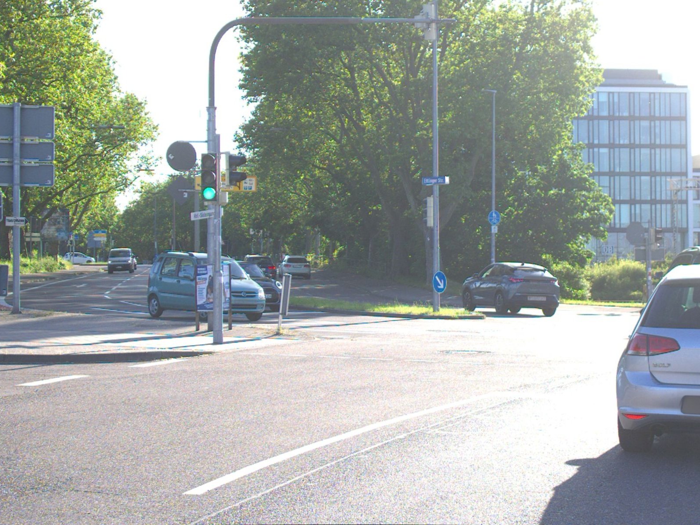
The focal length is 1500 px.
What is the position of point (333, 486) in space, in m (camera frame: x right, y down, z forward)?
(-0.10, 1.42, 9.58)

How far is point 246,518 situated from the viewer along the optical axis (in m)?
8.45

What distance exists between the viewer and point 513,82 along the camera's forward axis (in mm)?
64494

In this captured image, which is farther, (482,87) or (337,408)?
(482,87)

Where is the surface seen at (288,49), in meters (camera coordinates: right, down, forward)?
(-2.82, -9.79, 69.21)

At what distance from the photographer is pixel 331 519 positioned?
27.4ft

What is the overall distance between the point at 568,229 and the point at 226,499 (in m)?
60.7

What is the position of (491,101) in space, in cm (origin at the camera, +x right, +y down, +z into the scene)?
(606, -684, 6403)

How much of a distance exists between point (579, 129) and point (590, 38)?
443cm

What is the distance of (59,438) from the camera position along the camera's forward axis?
1205cm

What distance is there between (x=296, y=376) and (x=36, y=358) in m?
4.68

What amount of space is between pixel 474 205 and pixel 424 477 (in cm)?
5946

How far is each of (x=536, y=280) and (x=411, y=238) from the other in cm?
3336

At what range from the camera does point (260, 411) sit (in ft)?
46.3

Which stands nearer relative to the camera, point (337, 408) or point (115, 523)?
point (115, 523)

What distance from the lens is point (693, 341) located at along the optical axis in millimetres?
10379

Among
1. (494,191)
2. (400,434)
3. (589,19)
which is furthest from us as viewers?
(494,191)

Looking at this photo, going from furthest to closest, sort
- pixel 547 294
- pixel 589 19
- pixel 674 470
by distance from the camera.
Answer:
1. pixel 589 19
2. pixel 547 294
3. pixel 674 470

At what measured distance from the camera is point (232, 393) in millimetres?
16071

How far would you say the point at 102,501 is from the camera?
8.92 m

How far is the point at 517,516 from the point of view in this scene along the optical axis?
8.59 meters

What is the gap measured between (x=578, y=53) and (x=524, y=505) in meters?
58.0

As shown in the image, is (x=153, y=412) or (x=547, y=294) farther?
(x=547, y=294)
